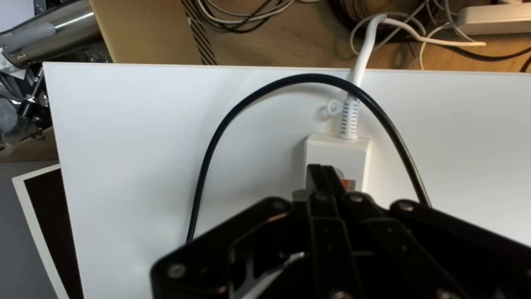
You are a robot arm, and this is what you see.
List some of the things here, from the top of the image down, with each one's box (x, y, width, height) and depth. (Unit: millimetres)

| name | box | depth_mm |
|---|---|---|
| silver metal cylinder | [0, 0, 101, 69] | 644 |
| black cable | [194, 0, 90, 34] | 992 |
| white power strip | [457, 3, 74, 32] | 700 |
| white cable | [339, 14, 48, 125] | 236 |
| white cable | [382, 18, 104, 29] | 806 |
| black cable | [443, 46, 88, 16] | 806 |
| white power adapter | [304, 133, 67, 58] | 229 |

